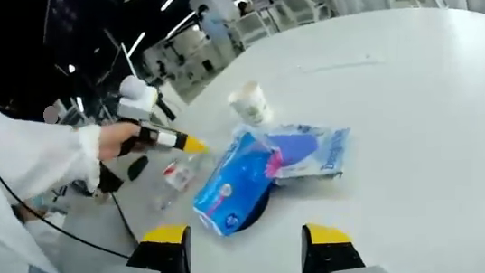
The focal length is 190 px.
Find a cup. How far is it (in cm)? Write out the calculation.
Position in the image: (247, 101)
Edges: (237, 112), (265, 98)
Size in pixels = √((265 - 237)² + (112 - 98)²) = 31 px
Real size ≈ 6.3 cm
Depth = focal length · real size / size in pixels = 190 · 6.3 / 31 = 38.6 cm
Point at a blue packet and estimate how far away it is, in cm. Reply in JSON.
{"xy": [244, 174], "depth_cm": 26.1}
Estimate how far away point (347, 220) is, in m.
0.180
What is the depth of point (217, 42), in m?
3.455
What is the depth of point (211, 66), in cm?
463.3
